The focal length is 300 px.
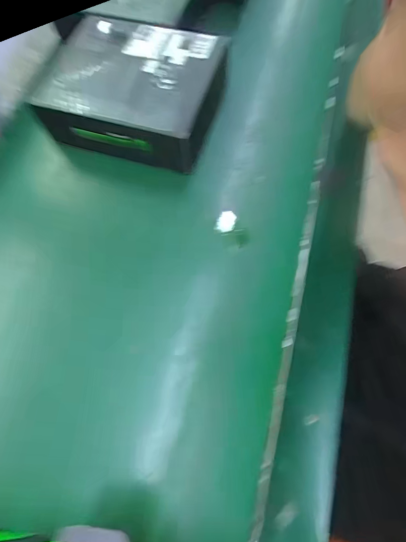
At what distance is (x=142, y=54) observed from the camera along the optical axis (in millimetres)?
336

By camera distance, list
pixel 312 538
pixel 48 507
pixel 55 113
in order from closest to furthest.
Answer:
pixel 312 538 < pixel 55 113 < pixel 48 507

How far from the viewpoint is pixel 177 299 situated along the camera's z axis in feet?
1.65

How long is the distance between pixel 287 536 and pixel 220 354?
30.8 cm

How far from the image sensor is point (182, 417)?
1.722 feet

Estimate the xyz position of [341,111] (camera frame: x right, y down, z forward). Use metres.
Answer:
(0.173, -0.199, 0.370)

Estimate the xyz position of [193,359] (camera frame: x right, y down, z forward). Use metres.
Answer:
(-0.018, 0.159, 0.531)

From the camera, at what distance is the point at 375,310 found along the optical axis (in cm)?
40.4

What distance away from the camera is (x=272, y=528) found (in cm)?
22.6

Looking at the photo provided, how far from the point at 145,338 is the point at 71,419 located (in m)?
0.18

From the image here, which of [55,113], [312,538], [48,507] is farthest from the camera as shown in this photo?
[48,507]

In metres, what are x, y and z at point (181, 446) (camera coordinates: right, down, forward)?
(-0.037, 0.304, 0.512)

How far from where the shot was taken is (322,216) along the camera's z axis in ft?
1.05

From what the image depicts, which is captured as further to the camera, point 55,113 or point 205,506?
point 205,506

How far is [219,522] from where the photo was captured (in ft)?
1.49

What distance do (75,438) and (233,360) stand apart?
0.30 m

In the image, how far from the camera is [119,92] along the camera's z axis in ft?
0.99

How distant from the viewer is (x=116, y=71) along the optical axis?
0.31 meters

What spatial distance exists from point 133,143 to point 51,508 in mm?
540

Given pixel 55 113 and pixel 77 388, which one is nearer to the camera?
pixel 55 113

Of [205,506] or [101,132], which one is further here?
[205,506]

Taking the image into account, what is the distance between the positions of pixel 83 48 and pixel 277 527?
1.667ft

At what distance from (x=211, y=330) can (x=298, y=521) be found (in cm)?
31.1
